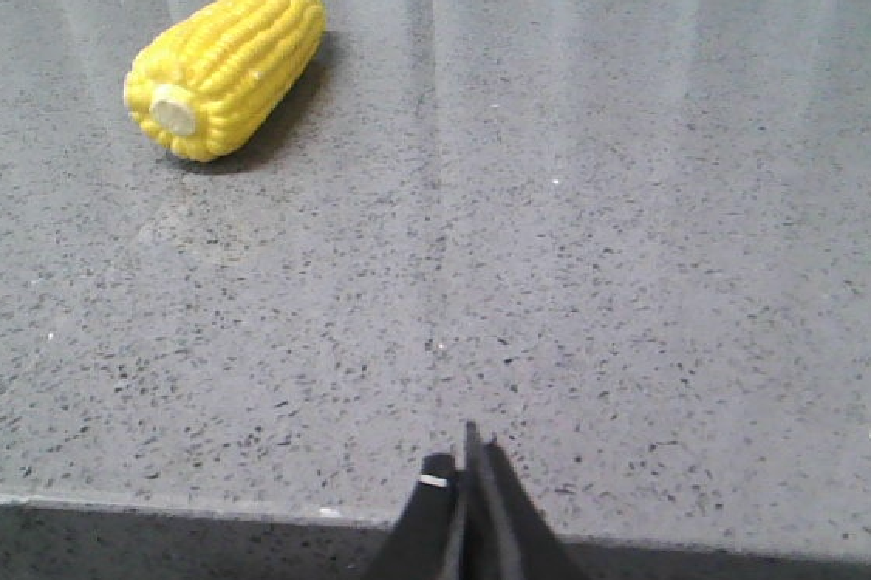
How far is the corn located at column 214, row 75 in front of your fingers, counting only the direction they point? Roughly 20.2 cm.
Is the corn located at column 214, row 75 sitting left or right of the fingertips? Should be left.
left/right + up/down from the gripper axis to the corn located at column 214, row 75 Shift 9.5 cm to the left and 4.9 cm up.
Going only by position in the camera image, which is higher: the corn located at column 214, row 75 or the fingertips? In the camera image, the corn located at column 214, row 75 appears higher than the fingertips.
